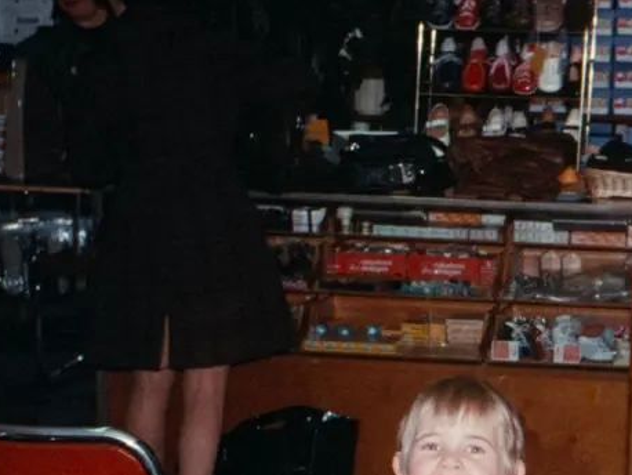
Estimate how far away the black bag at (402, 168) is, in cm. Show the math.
Edge pixels: (337, 166), (451, 171)
Actual size ≈ 33.5 cm
Apparent size = sqrt((451 - 337)^2 + (171 - 166)^2) = 114 px
Focal length ≈ 1580 px
Distance = focal length * actual size / apparent size = 1580 * 33.5 / 114 = 464.3 cm
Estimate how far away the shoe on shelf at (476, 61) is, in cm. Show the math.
Edge pixels: (477, 36), (473, 93)
Actual size ≈ 19.8 cm
Apparent size = sqrt((477 - 473)^2 + (93 - 36)^2) = 57 px
Distance = focal length * actual size / apparent size = 1580 * 19.8 / 57 = 548.8 cm
